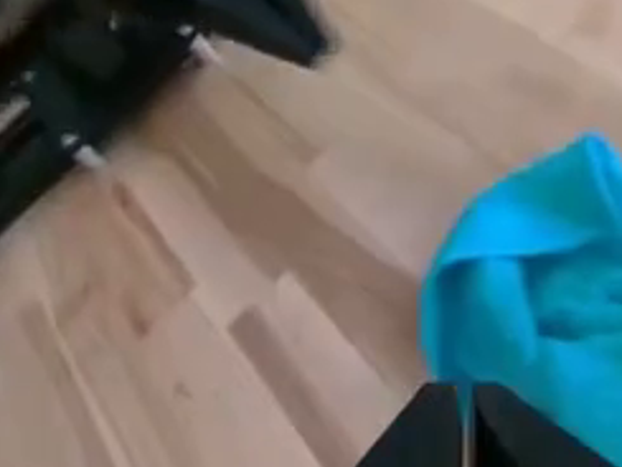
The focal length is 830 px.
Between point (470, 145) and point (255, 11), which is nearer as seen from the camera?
point (255, 11)

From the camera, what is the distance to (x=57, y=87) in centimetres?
59.0

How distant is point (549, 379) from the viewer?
32.1 centimetres

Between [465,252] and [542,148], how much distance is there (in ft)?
0.235

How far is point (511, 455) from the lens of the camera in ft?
0.261

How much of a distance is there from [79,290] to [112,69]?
15.5 cm

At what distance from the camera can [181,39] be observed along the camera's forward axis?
580mm

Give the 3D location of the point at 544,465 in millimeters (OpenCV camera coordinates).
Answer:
(23, 22, 76)

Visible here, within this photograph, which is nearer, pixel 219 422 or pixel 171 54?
pixel 219 422

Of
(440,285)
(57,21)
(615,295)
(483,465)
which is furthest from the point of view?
(440,285)

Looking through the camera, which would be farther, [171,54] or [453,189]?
[171,54]

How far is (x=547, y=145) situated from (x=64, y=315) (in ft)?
0.986

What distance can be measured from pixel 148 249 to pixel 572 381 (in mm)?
275

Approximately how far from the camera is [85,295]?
0.507 m

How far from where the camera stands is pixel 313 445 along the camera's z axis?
1.195 ft

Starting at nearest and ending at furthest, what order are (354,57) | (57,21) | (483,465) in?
(483,465), (57,21), (354,57)

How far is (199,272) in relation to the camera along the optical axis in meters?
0.466

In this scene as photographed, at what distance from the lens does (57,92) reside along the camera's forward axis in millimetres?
589

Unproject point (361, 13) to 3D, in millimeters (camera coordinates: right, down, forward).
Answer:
(33, -136, 519)

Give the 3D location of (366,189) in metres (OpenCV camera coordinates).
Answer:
(0.031, -0.023, 0.434)

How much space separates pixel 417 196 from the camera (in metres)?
0.412

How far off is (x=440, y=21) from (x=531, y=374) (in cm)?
23.4

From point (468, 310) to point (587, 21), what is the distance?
172mm
